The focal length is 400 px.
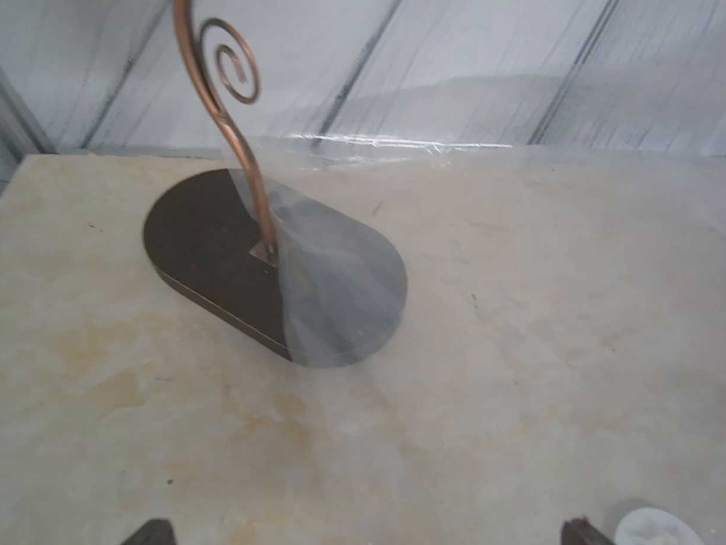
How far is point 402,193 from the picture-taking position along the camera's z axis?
14.09 inches

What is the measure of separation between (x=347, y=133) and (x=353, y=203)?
0.070m

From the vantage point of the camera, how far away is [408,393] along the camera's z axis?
0.832ft

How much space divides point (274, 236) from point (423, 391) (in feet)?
0.463

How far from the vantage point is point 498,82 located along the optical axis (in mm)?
357

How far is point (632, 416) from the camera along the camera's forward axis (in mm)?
256

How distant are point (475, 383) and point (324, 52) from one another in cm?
25.6

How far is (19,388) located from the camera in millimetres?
235

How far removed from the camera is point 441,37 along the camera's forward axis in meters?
0.324

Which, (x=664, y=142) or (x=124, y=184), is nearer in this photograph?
(x=124, y=184)

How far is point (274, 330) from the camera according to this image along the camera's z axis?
258mm

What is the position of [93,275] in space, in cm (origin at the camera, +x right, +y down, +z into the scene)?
(-20.2, 0.3, 28.8)

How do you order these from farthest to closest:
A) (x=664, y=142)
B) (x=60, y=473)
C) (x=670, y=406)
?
(x=664, y=142)
(x=670, y=406)
(x=60, y=473)

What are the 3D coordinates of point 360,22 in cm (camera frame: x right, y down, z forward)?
(-0.3, -17.3, 30.6)

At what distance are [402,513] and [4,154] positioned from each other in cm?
42.2

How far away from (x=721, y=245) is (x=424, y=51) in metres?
0.290

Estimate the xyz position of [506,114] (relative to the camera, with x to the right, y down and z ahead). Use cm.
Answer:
(13.2, -13.5, 38.0)

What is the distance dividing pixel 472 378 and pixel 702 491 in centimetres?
14.1

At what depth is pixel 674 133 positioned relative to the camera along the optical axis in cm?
41.8

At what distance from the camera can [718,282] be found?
1.058ft

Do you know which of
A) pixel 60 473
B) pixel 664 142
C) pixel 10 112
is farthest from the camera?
pixel 664 142

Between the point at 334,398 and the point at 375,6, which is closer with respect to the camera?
the point at 334,398
